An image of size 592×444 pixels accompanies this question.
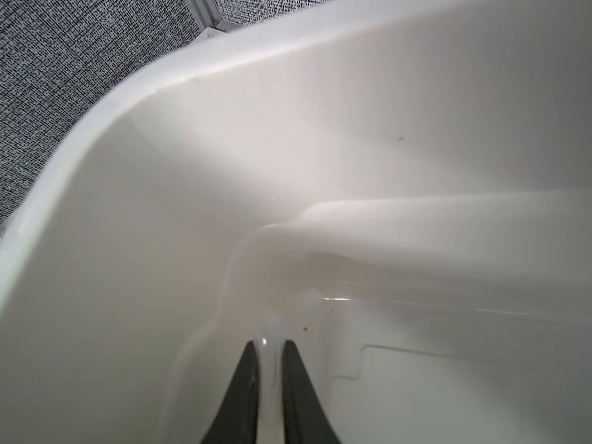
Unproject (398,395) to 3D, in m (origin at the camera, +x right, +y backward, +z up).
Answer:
(0.062, -0.165, -0.100)

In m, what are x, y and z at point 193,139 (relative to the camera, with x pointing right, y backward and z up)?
(-0.025, -0.058, 0.019)

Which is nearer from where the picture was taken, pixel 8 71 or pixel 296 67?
pixel 296 67

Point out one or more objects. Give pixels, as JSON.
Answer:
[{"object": "glossy white pestle-like stick", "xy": [264, 369]}]

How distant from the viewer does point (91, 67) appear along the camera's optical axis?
15.54 inches

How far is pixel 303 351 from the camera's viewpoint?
18.5cm

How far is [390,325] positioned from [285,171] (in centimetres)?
15.3

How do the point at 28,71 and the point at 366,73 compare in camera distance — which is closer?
the point at 366,73

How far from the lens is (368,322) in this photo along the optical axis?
0.604 ft

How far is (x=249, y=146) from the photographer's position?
0.197 feet

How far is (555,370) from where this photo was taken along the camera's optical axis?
0.503 ft

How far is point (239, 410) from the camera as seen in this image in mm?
63

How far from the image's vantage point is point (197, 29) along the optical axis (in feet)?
1.590

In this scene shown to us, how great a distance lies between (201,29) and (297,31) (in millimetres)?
591

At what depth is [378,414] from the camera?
0.163 m

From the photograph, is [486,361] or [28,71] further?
[28,71]

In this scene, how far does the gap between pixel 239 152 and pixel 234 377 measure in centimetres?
6.0

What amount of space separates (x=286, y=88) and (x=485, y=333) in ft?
0.609
